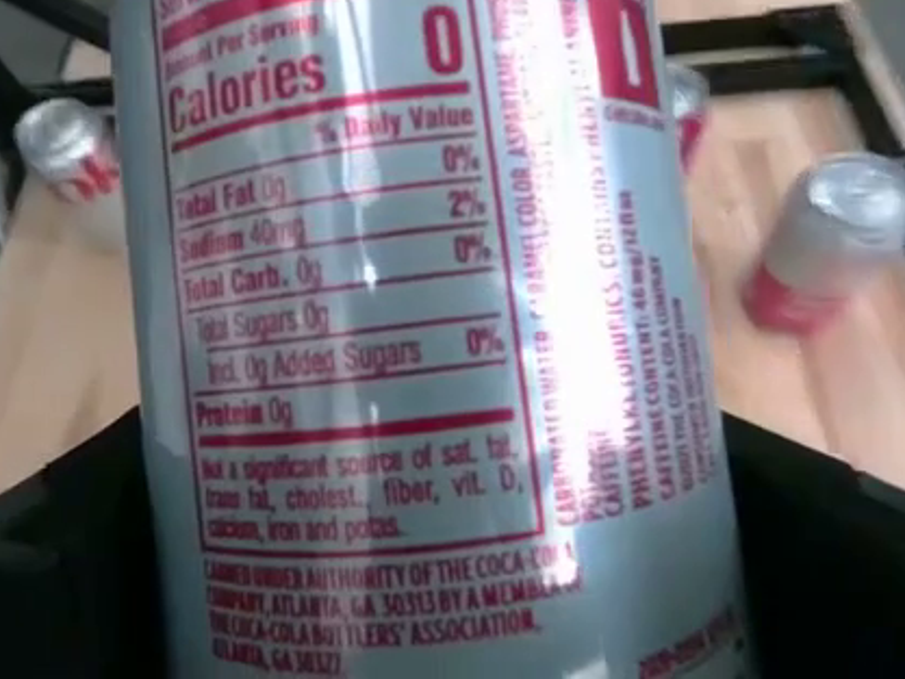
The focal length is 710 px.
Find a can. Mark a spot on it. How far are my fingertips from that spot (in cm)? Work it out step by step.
Where the fingertips would meet: at (444, 408), depth ≈ 10.9 cm
Can: at (406, 289), depth ≈ 6.4 cm
Forward = object depth − fingertip depth = 6.4 − 10.9 = -4.5 cm
Right of the fingertips ≈ -0.8 cm
Down from the fingertips ≈ -1.8 cm
Total distance = √(forward² + right² + down²) = √((-4.5)² + (-0.8)² + (-1.8)²) = 4.9 cm
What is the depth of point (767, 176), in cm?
54.8
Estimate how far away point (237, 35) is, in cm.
6.9
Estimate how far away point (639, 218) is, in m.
0.071
